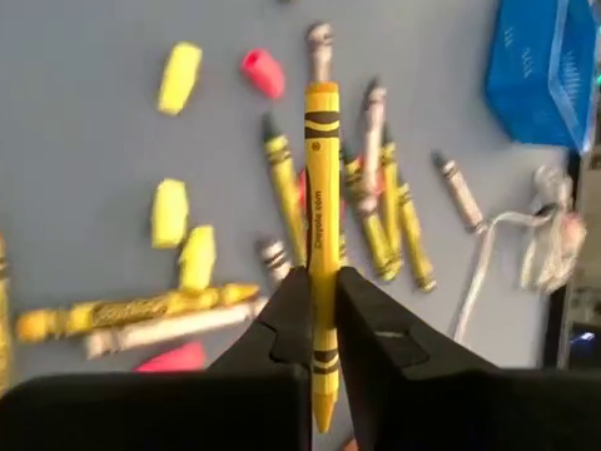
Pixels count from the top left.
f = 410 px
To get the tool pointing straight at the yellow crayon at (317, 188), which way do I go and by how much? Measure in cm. 0.2 centimeters to the left, 2.9 centimeters up
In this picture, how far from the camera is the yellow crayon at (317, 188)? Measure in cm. 10.2 centimeters
